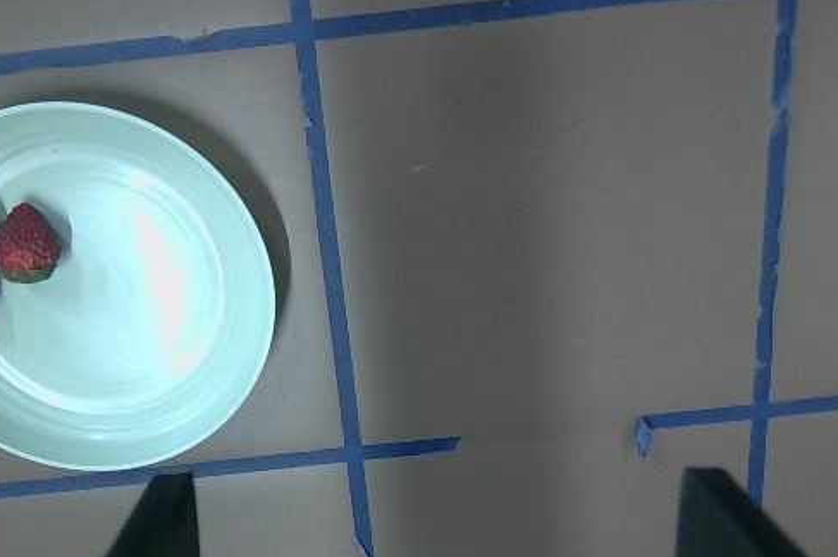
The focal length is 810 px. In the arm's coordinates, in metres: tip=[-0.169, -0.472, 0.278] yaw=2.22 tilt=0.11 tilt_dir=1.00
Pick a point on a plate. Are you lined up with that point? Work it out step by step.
Plate: at (110, 365)
Where the gripper would land: (391, 207)
Offset right in the image ≈ -0.158 m
Offset up in the image ≈ -0.084 m
Image right, in the arm's axes = (cos(yaw), sin(yaw)) = (cos(2.22), sin(2.22)) = (-0.605, 0.797)
Image up, in the arm's axes = (-sin(yaw), cos(yaw)) = (-0.797, -0.605)
Move = offset right · image right + offset up · image up = -0.158 · (-0.605, 0.797) + (-0.084) · (-0.797, -0.605) = (0.163, -0.075) m
New position = tip + move = (-0.169, -0.472) + (0.163, -0.075) = (-0.006, -0.547) m
Distance to move = √(0.163² + (-0.075)²) = 0.179 m
Lined up (within 0.02 m)? 0.179 ≥ 0.02, so no
